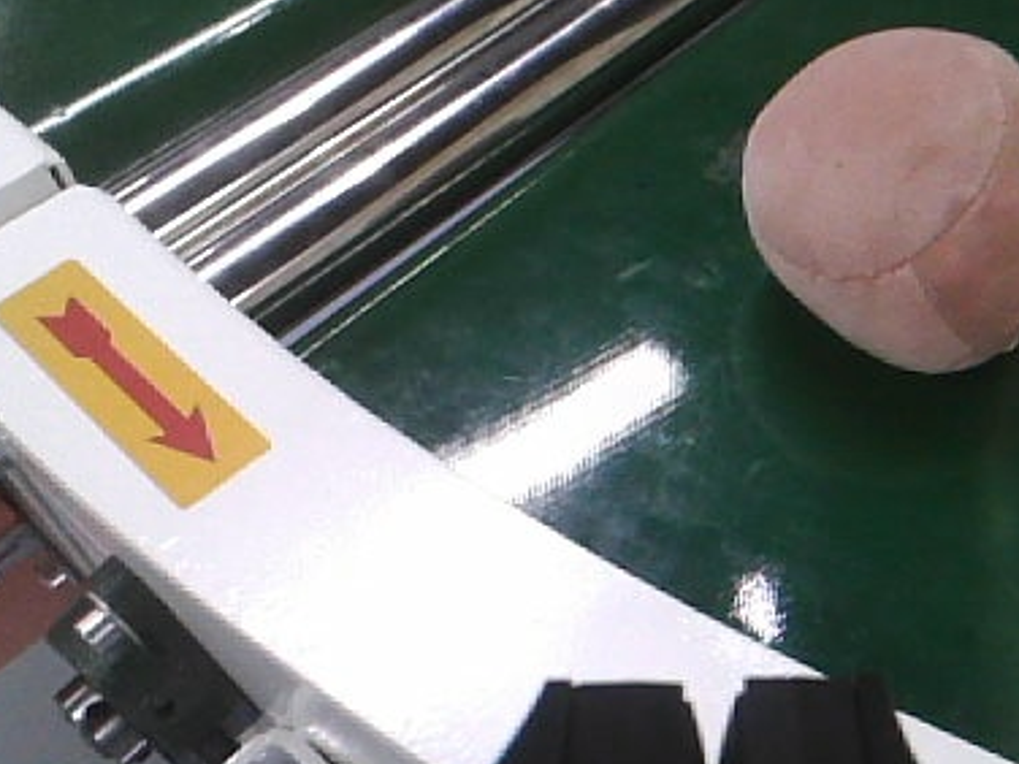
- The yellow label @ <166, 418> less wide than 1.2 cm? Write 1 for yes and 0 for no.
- 0
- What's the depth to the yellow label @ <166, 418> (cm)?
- around 32.5 cm
